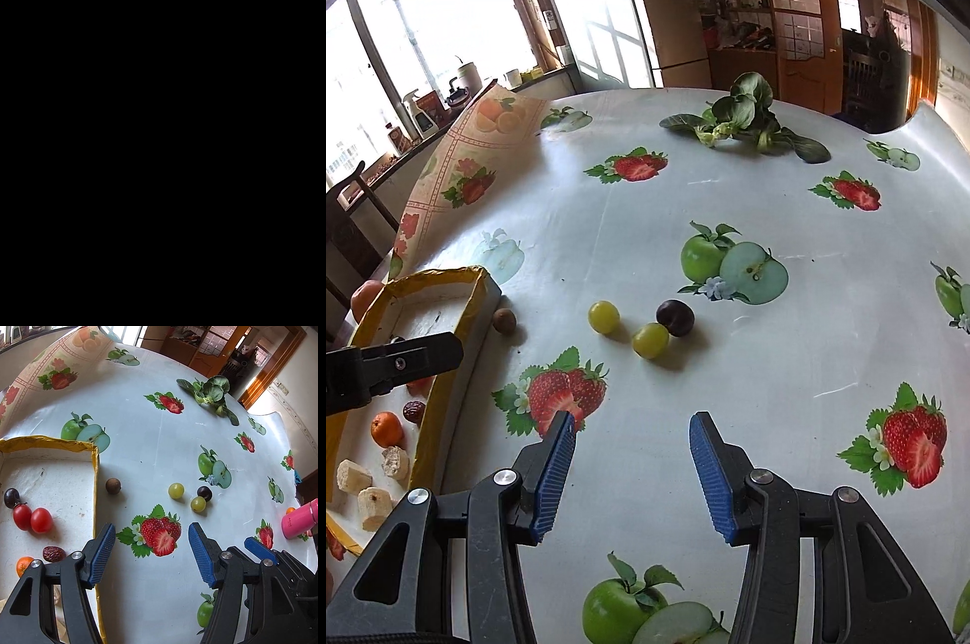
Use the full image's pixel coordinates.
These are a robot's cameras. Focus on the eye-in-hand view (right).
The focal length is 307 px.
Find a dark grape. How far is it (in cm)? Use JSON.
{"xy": [673, 317], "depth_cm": 20.9}
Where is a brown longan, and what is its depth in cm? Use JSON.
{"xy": [504, 320], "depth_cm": 24.6}
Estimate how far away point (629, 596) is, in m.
0.126
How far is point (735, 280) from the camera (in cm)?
23.0
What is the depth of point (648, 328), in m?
0.207
